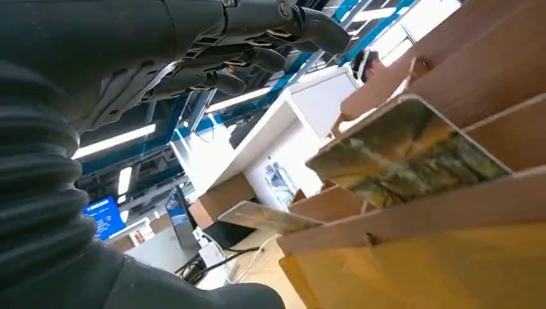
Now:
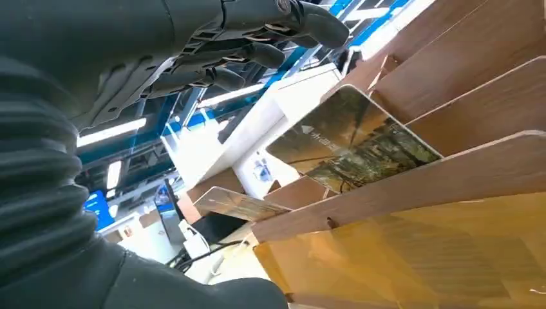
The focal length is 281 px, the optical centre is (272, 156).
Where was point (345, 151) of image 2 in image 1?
[396, 165]
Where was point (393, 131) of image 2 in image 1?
[457, 145]
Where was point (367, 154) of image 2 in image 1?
[421, 169]
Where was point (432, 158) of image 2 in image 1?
[499, 173]
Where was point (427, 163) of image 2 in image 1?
[492, 179]
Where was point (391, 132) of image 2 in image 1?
[454, 146]
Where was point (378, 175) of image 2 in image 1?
[430, 190]
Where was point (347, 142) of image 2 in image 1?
[400, 156]
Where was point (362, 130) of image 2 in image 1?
[419, 144]
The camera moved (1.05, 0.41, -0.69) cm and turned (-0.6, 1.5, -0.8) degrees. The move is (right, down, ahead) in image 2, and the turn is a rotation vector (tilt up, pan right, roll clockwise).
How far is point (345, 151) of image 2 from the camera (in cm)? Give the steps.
Same point in image 1: (396, 165)
Lens distortion: small
Corrected for the turn = (396, 165) rotated by (0.6, -1.5, 0.8) degrees = (387, 164)
Parallax in x = 387 - 345 = 42 px
Pixels from centre = 387 - 272 = 115 px
Depth = (focal length · move right - pixels from centre · move ahead) / parallax = (281 · 1.05 - 115 · (-0.69)) / 42 = (295.05 - (-79.35)) / 42 = 374.4 / 42 = 8.9 cm
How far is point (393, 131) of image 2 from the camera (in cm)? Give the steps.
Same point in image 1: (457, 145)
Lens distortion: small
Corrected for the turn = (457, 145) rotated by (0.6, -1.5, 0.8) degrees = (447, 145)
Parallax in x = 447 - 393 = 54 px
Pixels from centre = 447 - 272 = 175 px
Depth = (focal length · move right - pixels from centre · move ahead) / parallax = (281 · 1.05 - 175 · (-0.69)) / 54 = (295.05 - (-120.75)) / 54 = 415.8 / 54 = 7.7 cm
